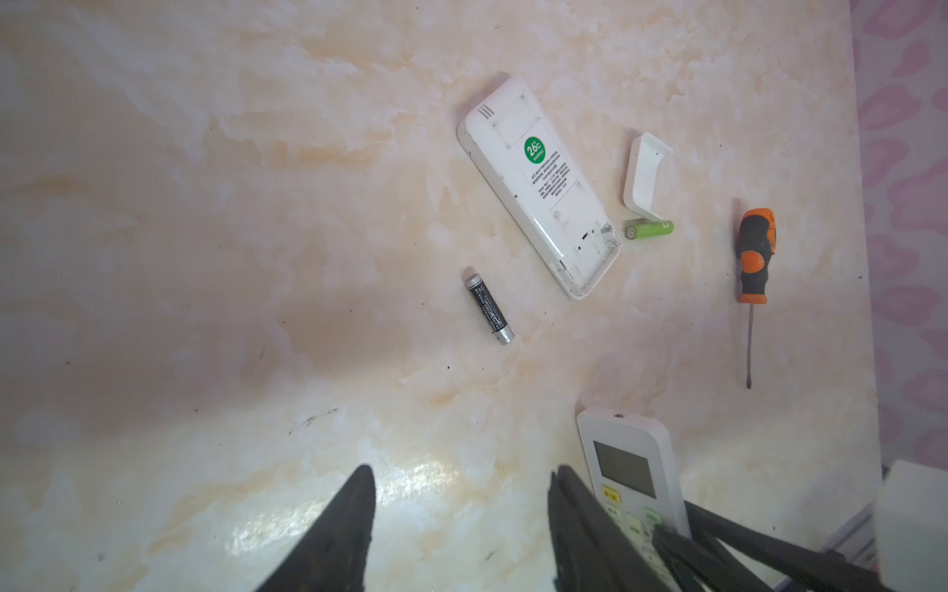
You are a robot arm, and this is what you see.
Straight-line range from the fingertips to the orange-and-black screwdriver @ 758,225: 34.3 cm.
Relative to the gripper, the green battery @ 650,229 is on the right.
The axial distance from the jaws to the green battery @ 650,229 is 18.0 cm.
